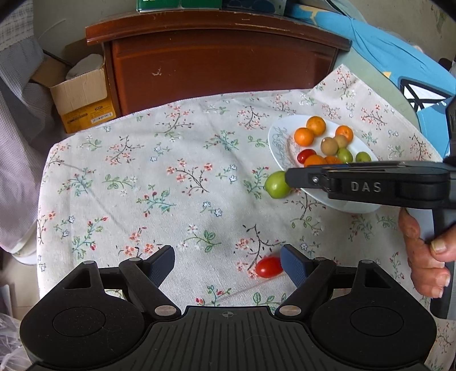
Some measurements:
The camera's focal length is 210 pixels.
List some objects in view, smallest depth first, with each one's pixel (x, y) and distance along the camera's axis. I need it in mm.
red cherry tomato: [269, 266]; 178 mm
small orange fruit: [315, 159]; 241 mm
brown wooden cabinet: [156, 59]; 247 mm
small orange fruit: [331, 159]; 252 mm
red cherry tomato: [301, 157]; 262 mm
white plate: [283, 147]; 280 mm
brown round fruit: [329, 146]; 282 mm
small orange fruit: [303, 136]; 284 mm
brown round fruit: [342, 141]; 290 mm
small orange fruit: [316, 124]; 302 mm
small orange fruit: [344, 130]; 304 mm
cardboard box: [83, 101]; 332 mm

